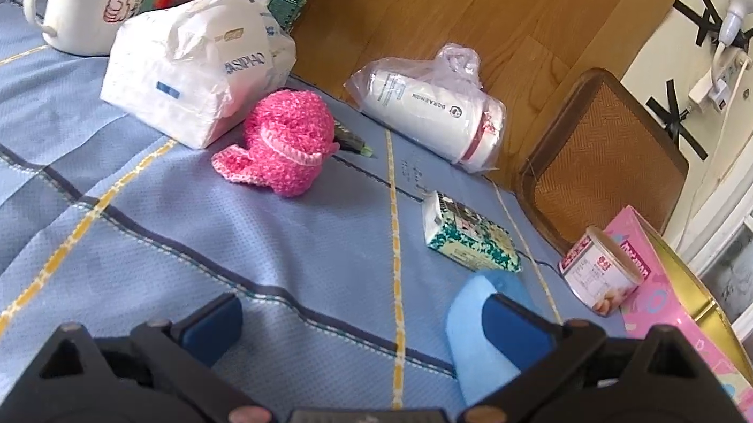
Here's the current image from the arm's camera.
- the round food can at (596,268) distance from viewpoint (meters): 0.326
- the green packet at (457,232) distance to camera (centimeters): 25.8
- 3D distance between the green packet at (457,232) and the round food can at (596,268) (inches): 6.9
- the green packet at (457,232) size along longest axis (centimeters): 8.1
